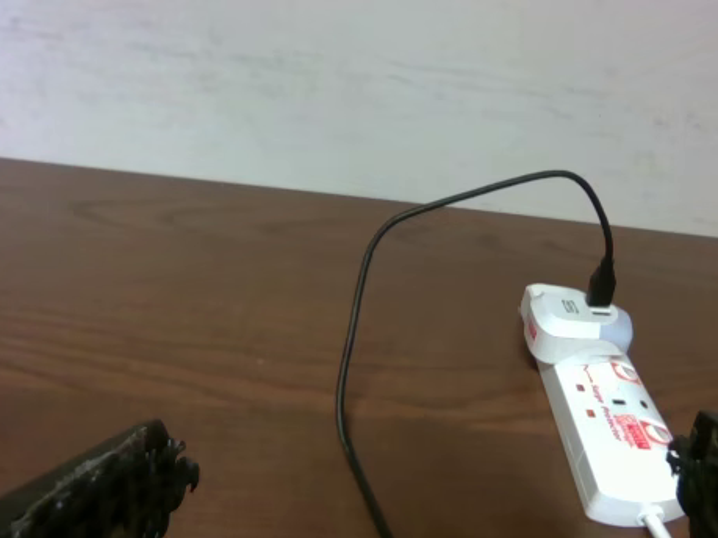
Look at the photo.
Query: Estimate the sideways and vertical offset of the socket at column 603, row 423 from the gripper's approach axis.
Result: right: 0.108 meters; down: 0.131 meters
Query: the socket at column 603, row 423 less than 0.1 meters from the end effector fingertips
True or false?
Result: false
